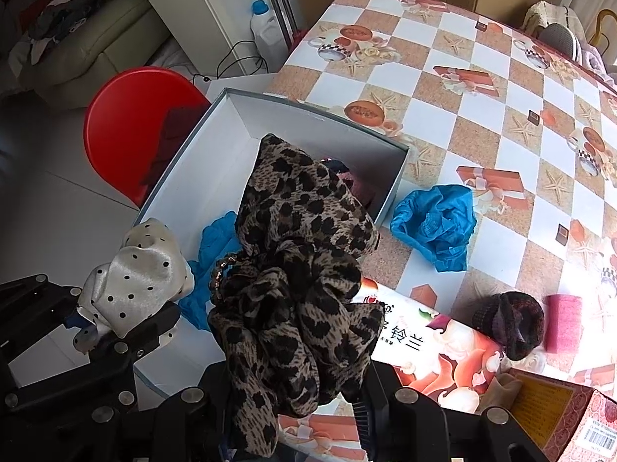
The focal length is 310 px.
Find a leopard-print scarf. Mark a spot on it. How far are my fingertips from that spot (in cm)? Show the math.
Where the fingertips would meet: pixel (303, 343), depth ~ 12.9 cm
Leopard-print scarf: pixel (293, 337), depth ~ 8.7 cm
Ahead = object depth - fingertip depth = 8.7 - 12.9 = -4.2 cm
Right of the fingertips ~ -0.3 cm
Down from the fingertips ~ -1.4 cm
Straight-line distance = sqrt(ahead**2 + right**2 + down**2) = sqrt((-4.2)**2 + (-0.3)**2 + (-1.4)**2) = 4.4 cm
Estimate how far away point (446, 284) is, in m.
0.30
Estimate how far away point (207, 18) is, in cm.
76.6
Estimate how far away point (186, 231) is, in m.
0.35
